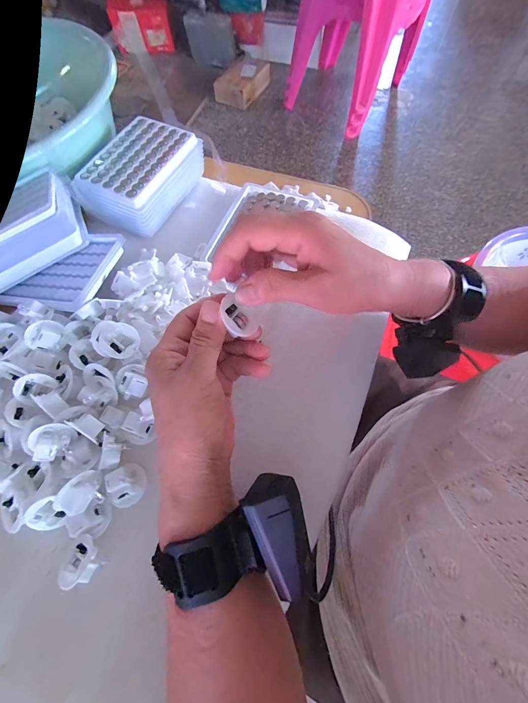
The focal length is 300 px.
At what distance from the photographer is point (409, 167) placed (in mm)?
1402

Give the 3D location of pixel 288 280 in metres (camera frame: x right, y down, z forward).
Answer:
(0.016, -0.047, 0.196)

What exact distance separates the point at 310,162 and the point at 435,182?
1.918 feet

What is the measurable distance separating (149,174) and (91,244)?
99mm

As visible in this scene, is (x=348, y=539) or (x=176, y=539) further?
(x=348, y=539)

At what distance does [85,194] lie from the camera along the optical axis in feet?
1.09

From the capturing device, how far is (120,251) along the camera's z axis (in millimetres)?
319

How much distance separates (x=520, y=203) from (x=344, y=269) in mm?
1666

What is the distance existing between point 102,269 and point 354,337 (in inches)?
10.27

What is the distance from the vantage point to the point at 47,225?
277 mm

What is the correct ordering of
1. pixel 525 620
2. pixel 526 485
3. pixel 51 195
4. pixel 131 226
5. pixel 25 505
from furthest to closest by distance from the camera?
pixel 131 226 → pixel 51 195 → pixel 25 505 → pixel 526 485 → pixel 525 620

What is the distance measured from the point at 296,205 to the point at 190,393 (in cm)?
26.9

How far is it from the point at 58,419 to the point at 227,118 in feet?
6.07

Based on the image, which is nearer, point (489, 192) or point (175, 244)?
point (175, 244)

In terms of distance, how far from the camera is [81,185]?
327 mm

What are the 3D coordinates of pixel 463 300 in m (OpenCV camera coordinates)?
(0.156, -0.040, 0.234)

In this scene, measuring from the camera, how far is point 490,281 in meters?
0.25

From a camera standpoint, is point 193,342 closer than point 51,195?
Yes

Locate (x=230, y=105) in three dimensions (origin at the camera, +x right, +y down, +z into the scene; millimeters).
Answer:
(-183, -1334, 1624)

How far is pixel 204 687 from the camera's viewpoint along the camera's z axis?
159mm

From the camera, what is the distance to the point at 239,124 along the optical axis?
5.119 ft

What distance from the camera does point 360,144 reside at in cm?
146.2

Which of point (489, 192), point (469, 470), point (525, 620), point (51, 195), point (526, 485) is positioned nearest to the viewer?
point (525, 620)
